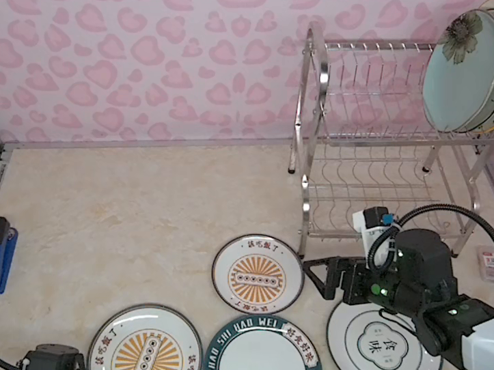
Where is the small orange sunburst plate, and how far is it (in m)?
(260, 274), 0.998 m
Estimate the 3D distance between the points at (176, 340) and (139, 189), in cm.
37.4
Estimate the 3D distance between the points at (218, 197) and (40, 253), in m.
0.393
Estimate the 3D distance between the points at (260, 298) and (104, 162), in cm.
50.2
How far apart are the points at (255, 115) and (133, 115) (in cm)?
28.7
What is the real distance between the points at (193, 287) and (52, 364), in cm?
38.1
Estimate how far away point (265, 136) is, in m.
1.262
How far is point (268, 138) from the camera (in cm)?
125.3
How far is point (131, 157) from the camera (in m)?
1.212
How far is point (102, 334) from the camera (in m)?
0.906
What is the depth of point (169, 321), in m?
0.923
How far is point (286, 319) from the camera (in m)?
0.935
